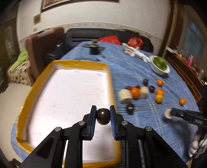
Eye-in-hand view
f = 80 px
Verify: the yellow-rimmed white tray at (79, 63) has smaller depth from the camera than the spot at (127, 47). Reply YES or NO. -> YES
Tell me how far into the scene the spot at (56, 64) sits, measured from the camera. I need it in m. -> 0.280
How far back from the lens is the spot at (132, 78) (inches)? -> 12.5
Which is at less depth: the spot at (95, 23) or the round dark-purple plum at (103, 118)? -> round dark-purple plum at (103, 118)
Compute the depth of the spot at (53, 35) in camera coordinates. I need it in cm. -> 102.0
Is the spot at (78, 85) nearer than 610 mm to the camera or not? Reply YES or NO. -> YES
